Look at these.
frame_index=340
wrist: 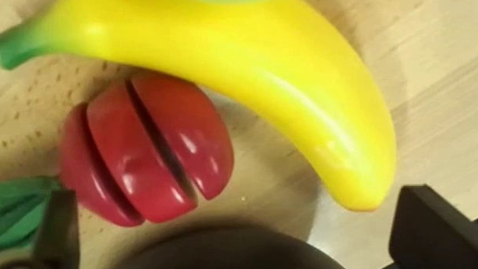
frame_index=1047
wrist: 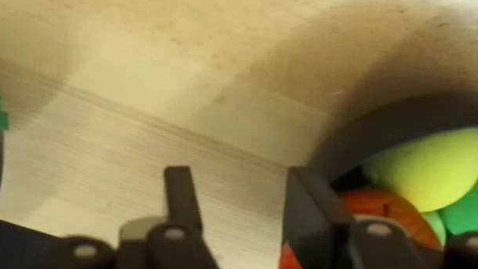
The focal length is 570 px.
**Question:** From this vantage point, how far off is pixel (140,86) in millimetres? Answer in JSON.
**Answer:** {"answer_mm": 317}

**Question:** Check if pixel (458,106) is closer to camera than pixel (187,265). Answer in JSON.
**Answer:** {"answer": false}

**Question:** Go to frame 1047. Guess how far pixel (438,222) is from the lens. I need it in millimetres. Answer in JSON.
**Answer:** {"answer_mm": 332}

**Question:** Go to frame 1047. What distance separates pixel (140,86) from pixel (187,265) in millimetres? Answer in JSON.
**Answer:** {"answer_mm": 221}

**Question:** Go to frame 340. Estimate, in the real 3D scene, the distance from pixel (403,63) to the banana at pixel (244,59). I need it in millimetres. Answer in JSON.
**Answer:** {"answer_mm": 86}

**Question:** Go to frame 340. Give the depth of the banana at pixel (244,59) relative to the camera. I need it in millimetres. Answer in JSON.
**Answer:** {"answer_mm": 171}

